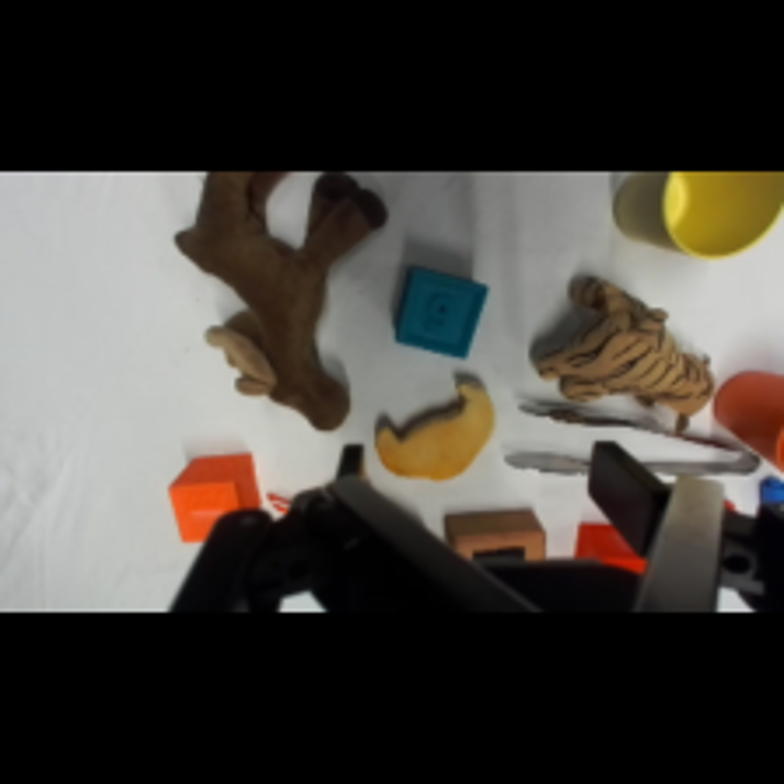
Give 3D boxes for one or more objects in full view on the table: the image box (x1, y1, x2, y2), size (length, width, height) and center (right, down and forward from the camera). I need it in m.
1. brown moose plush toy: [175, 172, 388, 430], [0.185, 0.137, 0.065], [-0.088, -0.074, 0.325] m
2. tiger plush toy: [536, 280, 714, 434], [0.126, 0.082, 0.077], [0.182, -0.020, 0.339] m
3. orange cube block: [168, 455, 262, 542], [0.062, 0.058, 0.053], [-0.153, 0.090, 0.380] m

